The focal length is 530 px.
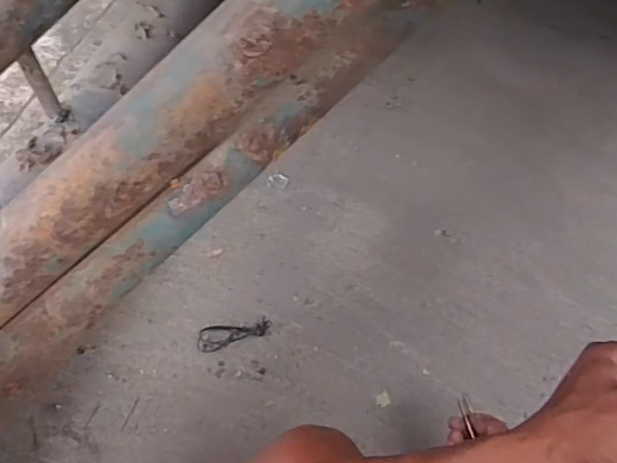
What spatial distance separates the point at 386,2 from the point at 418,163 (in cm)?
31.9

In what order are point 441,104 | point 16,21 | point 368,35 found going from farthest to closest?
point 441,104 → point 368,35 → point 16,21

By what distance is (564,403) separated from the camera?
1.072ft

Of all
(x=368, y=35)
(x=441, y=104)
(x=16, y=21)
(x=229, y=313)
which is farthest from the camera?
(x=441, y=104)

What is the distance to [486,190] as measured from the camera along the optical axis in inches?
39.63

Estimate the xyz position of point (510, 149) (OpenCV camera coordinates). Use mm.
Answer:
(399, -162, 1051)

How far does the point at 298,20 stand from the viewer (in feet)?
1.031

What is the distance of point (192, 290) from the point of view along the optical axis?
0.864 meters

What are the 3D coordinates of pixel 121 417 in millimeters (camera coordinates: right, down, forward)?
(-265, 262, 752)

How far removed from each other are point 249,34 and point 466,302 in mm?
672

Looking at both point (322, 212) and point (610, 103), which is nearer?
point (322, 212)

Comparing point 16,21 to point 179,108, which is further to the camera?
point 16,21

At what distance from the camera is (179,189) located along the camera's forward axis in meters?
0.621

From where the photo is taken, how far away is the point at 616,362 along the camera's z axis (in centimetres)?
33.7

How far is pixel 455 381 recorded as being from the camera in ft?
2.606

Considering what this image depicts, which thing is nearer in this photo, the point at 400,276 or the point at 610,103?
the point at 400,276

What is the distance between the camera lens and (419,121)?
109.5cm

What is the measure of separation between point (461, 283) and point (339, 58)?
0.422 meters

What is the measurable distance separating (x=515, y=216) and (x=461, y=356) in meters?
0.308

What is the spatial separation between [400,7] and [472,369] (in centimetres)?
55.5

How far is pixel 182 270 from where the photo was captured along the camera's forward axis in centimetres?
88.3

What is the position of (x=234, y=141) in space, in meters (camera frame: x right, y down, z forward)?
(-0.090, -0.109, 0.650)

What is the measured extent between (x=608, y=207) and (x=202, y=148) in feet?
3.218
